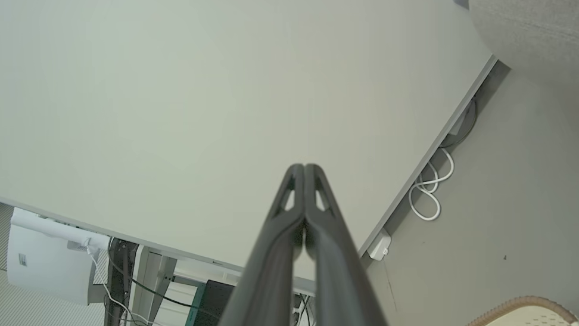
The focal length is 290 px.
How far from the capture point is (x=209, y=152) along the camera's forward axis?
0.777 m

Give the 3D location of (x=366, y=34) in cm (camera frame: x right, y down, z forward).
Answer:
(16.7, -28.1, 62.1)

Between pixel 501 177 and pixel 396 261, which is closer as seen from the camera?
pixel 501 177

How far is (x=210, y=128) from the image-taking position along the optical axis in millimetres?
741

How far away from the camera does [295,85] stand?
0.682 m

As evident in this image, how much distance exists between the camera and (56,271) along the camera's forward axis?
1.220 m

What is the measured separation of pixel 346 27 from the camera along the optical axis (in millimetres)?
616

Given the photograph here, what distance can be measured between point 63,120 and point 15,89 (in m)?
0.120

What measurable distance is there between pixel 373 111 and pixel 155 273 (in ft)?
3.317

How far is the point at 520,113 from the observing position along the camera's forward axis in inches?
23.66

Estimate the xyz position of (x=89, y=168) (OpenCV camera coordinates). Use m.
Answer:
(-0.540, 0.016, 0.809)

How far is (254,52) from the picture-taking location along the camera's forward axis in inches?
25.48

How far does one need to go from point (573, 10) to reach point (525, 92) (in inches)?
20.24

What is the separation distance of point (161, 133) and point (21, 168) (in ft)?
1.392

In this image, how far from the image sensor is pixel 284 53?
0.647 m

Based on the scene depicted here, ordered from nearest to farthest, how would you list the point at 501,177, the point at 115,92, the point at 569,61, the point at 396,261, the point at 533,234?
1. the point at 569,61
2. the point at 533,234
3. the point at 501,177
4. the point at 115,92
5. the point at 396,261

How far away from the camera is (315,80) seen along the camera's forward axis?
0.675 m

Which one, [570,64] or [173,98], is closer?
[570,64]

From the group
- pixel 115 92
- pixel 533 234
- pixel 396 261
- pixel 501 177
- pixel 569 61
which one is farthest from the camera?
pixel 396 261

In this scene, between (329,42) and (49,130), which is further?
(49,130)

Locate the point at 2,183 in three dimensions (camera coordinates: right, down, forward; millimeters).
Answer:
(-813, 57, 838)

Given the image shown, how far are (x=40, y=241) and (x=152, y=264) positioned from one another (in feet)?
1.462

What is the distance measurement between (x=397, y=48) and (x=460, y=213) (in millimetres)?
420
